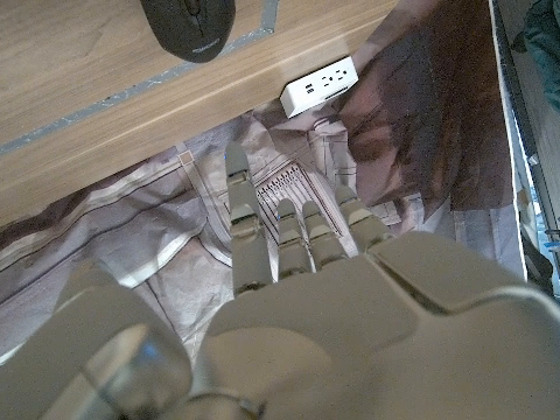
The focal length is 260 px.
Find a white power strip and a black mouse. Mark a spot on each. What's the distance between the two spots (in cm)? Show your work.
White power strip: pixel (313, 89), depth ≈ 48.7 cm
Black mouse: pixel (190, 23), depth ≈ 16.9 cm
Gap across the image ≈ 16.8 cm
Depth gap = 48.7 - 16.9 = 31.8 cm
Distance = √(gap across the image² + depth gap²) = √(16.8² + 31.8²) = 36.0 cm
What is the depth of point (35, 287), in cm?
50.8
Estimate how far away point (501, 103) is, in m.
0.47
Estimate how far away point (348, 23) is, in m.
0.36
